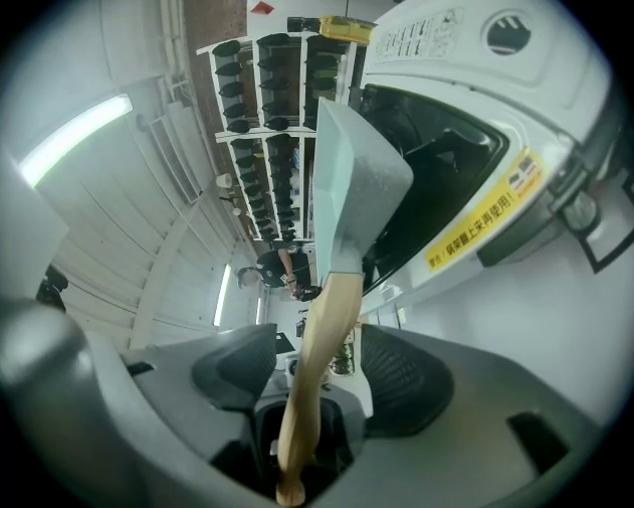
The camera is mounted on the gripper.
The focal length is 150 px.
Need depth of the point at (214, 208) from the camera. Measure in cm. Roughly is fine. 269 cm
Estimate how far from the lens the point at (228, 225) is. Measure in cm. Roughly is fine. 332 cm
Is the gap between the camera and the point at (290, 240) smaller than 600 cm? Yes
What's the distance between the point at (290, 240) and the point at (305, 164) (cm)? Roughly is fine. 156 cm
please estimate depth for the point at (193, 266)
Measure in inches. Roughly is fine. 84 in
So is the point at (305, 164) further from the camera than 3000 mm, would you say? No
